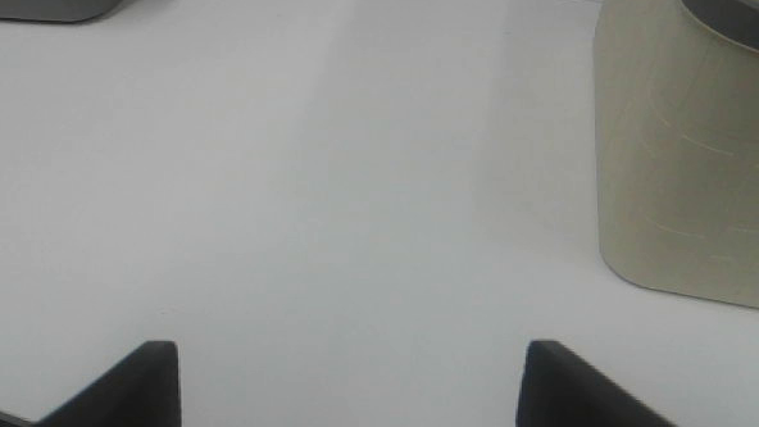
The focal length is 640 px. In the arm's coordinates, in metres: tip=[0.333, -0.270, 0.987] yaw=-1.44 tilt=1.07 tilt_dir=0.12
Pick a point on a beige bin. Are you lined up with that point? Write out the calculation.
Beige bin: pixel (682, 153)
Spot straight below the gripper: below the picture
Gap right in the picture ~ 0.178 m
Gap up in the picture ~ 0.187 m
Picture right, in the arm's axes = (cos(yaw), sin(yaw)) = (cos(-1.44), sin(-1.44)) = (0.130, -0.991)
Picture up, in the arm's axes = (-sin(yaw), cos(yaw)) = (0.991, 0.130)
Move = gap right * picture right + gap up * picture up = 0.178 * (0.130, -0.991) + 0.187 * (0.991, 0.130) = (0.208, -0.152) m
Target = tip + move = (0.333, -0.270) + (0.208, -0.152) = (0.541, -0.422) m
Distance to move = sqrt(0.208**2 + (-0.152)**2) = 0.258 m
Lined up (within 0.02 m)? 0.258 >= 0.02, so no
